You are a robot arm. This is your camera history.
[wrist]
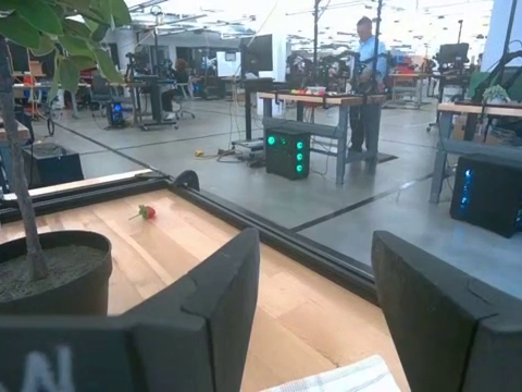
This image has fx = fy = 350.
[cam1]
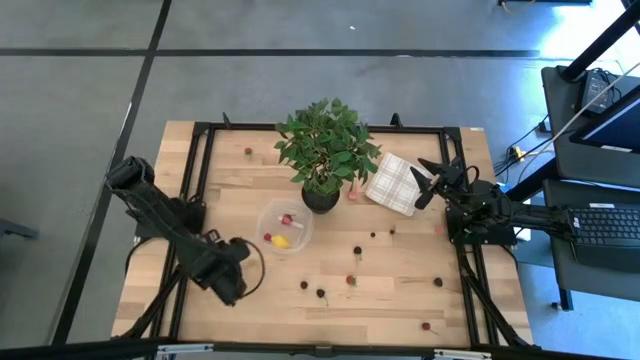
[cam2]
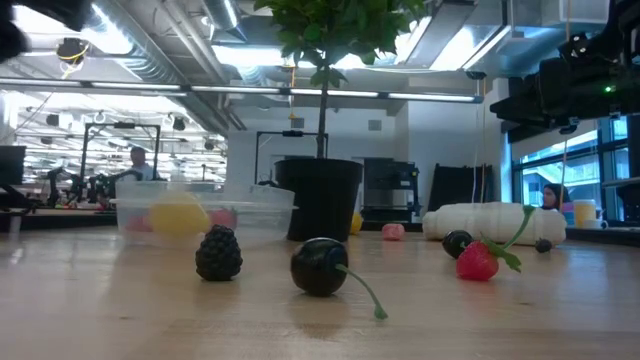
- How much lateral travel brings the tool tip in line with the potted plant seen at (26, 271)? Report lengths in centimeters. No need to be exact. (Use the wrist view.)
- 25 centimeters to the left
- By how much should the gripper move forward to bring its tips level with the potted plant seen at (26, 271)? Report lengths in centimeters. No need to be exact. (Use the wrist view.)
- 18 centimeters
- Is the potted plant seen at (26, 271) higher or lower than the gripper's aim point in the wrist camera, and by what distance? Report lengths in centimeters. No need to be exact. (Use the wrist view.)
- 12 centimeters down
